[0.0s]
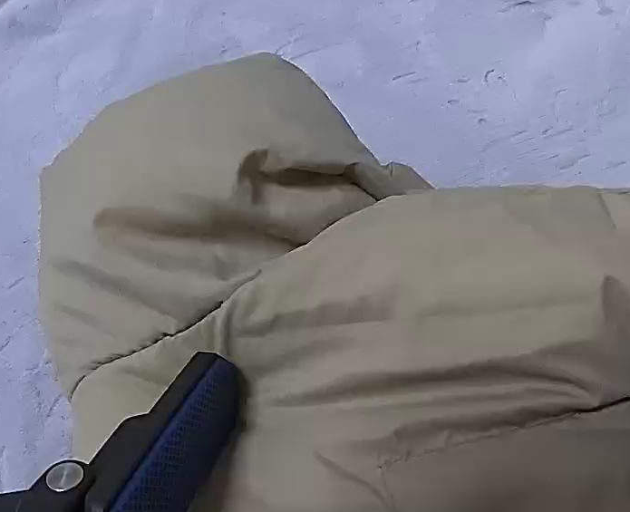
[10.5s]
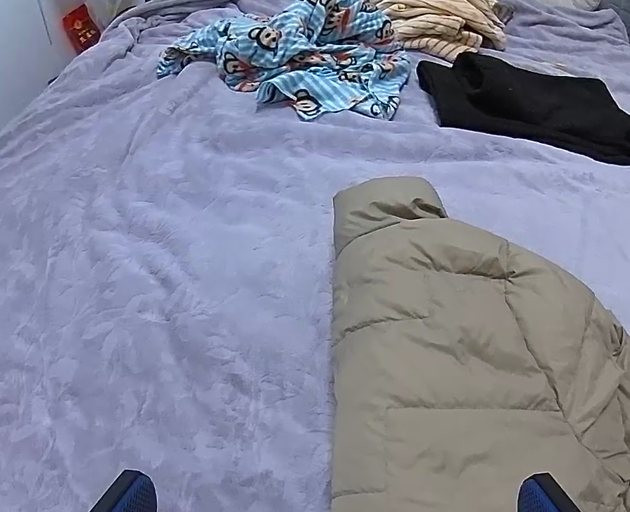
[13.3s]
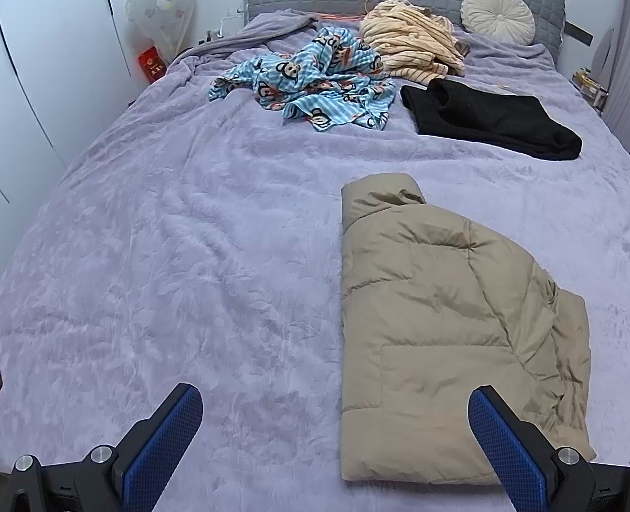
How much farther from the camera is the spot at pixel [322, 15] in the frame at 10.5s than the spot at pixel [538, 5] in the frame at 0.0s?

0.555 meters.

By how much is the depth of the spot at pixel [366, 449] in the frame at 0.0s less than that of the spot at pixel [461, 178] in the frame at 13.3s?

0.460 meters.

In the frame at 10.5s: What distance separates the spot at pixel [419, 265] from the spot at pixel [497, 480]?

Approx. 0.185 meters.

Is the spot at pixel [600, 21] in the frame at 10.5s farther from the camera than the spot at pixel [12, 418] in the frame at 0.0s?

Yes.

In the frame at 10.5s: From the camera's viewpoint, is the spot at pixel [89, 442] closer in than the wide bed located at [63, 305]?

Yes.

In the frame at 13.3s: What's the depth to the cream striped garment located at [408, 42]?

Approx. 0.861 meters.

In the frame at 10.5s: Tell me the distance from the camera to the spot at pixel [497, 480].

Approx. 0.242 meters.

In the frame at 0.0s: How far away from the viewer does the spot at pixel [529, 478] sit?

Approx. 0.109 meters.

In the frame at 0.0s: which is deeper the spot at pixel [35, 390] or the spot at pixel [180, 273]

The spot at pixel [35, 390].

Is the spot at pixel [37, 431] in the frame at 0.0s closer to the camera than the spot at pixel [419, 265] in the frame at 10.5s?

Yes.

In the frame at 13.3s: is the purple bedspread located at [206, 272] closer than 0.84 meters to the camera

Yes.

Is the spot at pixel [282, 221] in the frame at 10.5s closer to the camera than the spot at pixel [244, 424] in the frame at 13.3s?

No.

